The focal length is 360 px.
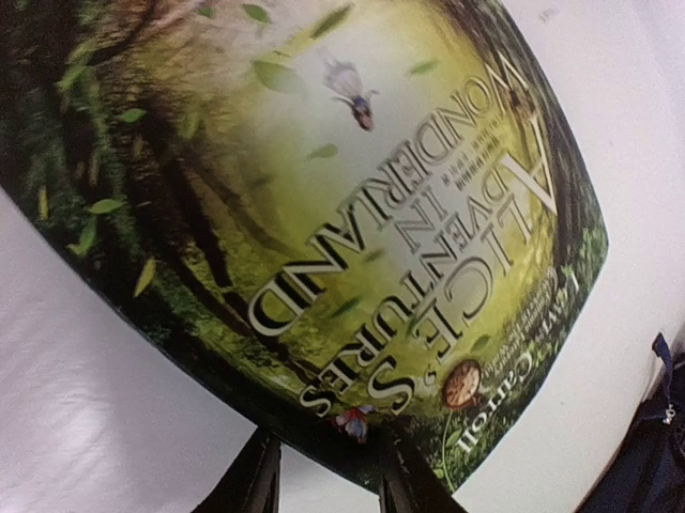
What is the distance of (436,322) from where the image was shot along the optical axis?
9.5 cm

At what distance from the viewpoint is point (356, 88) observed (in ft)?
0.27

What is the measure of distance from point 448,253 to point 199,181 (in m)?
0.07

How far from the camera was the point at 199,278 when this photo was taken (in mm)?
70

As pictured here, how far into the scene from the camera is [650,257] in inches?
8.50

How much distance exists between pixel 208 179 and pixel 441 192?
59mm

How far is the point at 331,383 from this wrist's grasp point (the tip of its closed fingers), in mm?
22

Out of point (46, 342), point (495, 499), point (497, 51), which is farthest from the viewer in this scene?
point (495, 499)

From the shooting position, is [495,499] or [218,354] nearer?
[218,354]

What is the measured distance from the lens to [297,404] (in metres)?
0.08

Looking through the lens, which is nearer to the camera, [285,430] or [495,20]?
[285,430]

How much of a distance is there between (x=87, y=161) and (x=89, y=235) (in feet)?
0.05

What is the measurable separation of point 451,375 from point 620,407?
0.877 ft

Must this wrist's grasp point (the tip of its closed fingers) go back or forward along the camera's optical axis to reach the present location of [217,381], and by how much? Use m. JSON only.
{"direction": "back", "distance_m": 0.021}

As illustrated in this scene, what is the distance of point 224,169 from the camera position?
7.1cm

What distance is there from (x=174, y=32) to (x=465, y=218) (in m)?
0.09

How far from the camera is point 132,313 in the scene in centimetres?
6.5

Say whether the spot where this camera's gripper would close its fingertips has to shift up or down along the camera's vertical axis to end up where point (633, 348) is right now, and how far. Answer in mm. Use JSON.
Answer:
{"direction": "down", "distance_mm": 29}

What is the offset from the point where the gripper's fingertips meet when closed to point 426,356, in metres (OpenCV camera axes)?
(0.025, -0.023, 0.001)

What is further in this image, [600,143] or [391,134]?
[600,143]

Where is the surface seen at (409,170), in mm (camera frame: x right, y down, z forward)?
(19, -20, 89)

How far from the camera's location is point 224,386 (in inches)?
2.90

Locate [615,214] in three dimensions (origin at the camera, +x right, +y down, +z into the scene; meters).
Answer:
(0.173, -0.022, 0.176)

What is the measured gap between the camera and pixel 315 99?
7.8cm

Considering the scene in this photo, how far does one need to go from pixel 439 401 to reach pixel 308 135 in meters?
0.08

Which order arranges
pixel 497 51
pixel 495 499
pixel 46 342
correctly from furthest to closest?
pixel 495 499, pixel 497 51, pixel 46 342

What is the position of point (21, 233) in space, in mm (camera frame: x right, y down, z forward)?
(-75, -4, 65)
